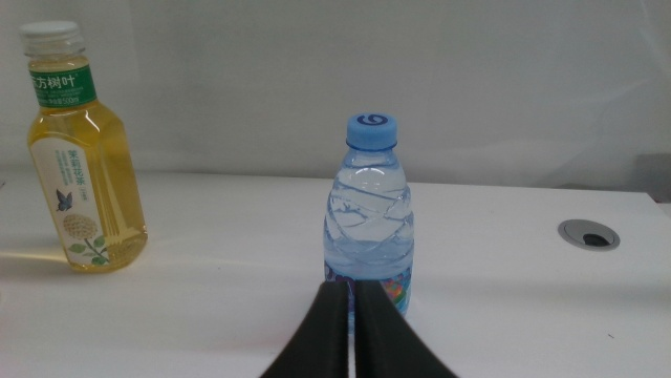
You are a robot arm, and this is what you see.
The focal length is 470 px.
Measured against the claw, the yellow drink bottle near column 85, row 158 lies left.
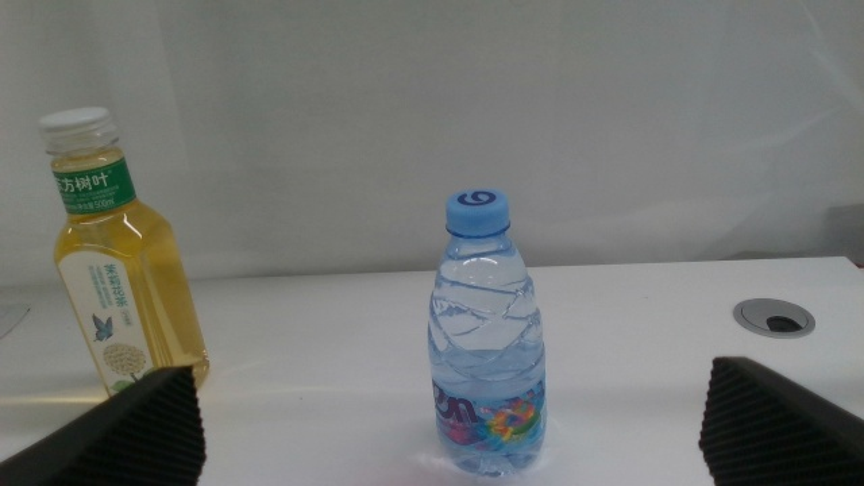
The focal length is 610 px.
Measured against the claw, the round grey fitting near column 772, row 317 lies right.
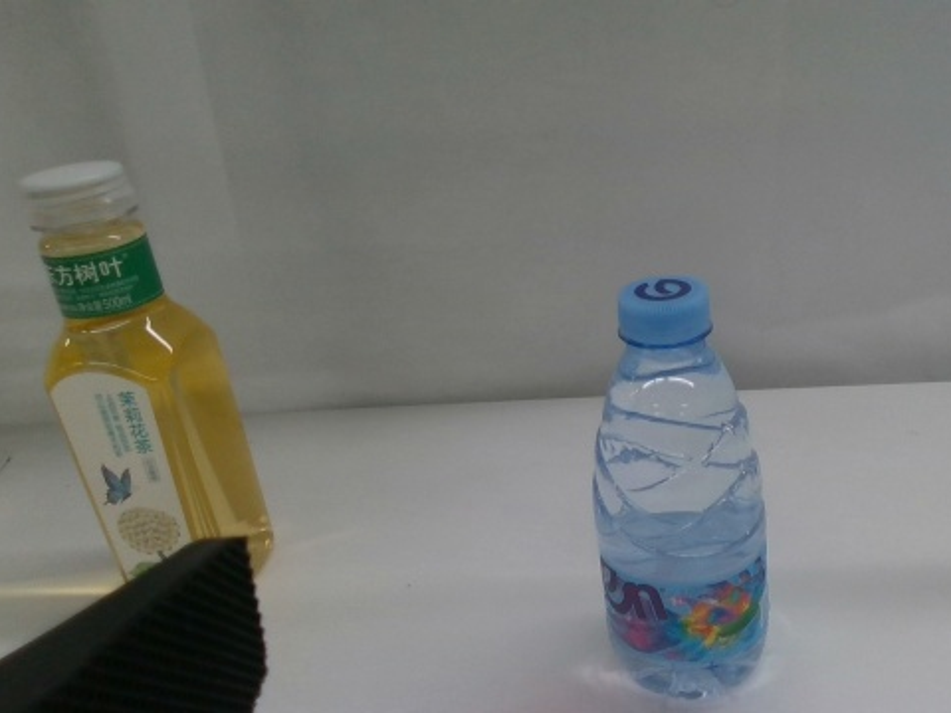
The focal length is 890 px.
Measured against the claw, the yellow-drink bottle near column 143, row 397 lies left.
